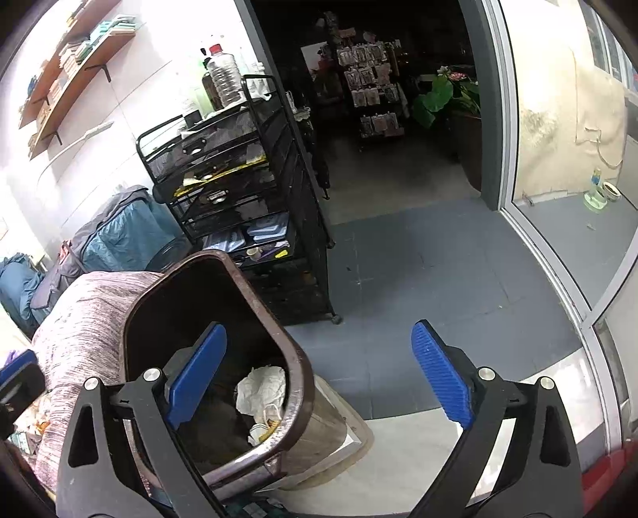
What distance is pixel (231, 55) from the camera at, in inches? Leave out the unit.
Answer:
15.8
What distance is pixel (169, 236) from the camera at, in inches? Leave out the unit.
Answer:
42.6
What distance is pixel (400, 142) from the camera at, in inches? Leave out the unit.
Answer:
91.2
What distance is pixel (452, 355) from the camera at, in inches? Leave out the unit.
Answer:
3.1
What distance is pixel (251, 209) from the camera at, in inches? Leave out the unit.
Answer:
25.0
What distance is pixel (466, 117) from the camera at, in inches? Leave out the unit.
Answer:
47.0
